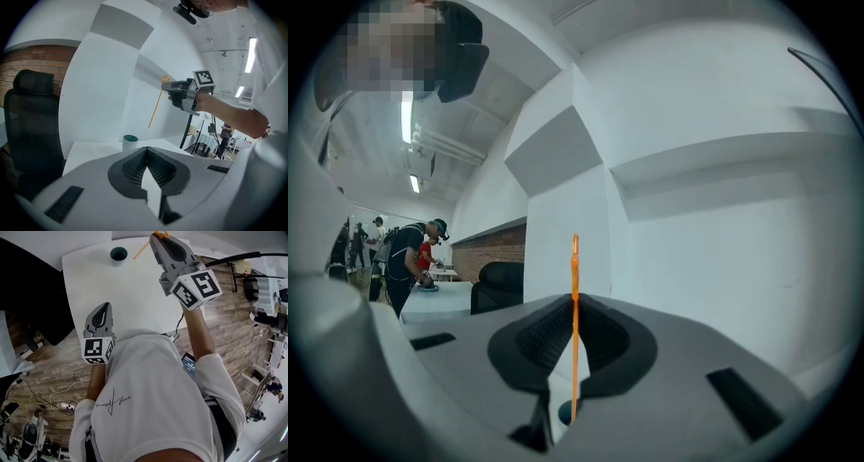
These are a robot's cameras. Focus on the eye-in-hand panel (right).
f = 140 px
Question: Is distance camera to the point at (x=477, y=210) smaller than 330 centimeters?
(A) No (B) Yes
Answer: B

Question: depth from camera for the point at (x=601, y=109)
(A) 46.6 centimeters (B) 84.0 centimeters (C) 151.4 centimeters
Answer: A

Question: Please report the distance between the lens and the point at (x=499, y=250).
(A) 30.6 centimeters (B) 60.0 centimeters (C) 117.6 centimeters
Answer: C

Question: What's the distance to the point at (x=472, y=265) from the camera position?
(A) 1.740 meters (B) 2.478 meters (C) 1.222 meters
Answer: A

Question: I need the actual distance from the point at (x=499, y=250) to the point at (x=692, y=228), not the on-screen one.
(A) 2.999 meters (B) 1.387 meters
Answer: B

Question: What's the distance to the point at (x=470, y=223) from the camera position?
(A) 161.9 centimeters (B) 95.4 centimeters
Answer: A

